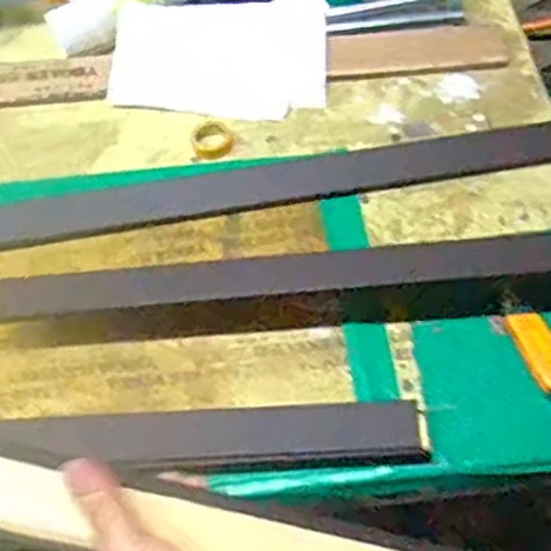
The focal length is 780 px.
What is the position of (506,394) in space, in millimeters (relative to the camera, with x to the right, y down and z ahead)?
(236, 122, 788)

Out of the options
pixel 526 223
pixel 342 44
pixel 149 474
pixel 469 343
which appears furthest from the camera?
pixel 342 44

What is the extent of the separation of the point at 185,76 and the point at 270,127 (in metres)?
0.145

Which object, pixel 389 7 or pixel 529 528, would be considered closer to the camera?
pixel 529 528

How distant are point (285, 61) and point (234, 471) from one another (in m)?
0.593

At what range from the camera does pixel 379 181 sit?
997 mm

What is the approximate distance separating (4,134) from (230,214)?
347 mm

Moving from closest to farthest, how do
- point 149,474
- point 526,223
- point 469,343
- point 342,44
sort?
point 149,474
point 469,343
point 526,223
point 342,44

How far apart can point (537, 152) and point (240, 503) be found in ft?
1.964

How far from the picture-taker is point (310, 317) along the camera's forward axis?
857 mm

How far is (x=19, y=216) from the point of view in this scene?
968 millimetres

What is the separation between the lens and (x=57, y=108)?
1.094 m

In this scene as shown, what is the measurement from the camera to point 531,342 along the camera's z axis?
806 millimetres

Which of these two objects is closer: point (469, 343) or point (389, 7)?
point (469, 343)

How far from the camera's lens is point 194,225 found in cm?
94.9

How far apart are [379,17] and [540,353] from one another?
571mm

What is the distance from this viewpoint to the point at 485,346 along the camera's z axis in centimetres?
81.9

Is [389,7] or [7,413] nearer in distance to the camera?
[7,413]

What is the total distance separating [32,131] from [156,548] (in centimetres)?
76.3

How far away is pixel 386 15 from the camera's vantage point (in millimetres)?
1128

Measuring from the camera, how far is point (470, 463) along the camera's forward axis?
752 mm

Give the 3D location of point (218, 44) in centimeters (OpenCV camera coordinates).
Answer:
(-7.9, -32.1, 110.2)

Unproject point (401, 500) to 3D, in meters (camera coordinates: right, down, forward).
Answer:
(0.123, 0.220, 0.754)
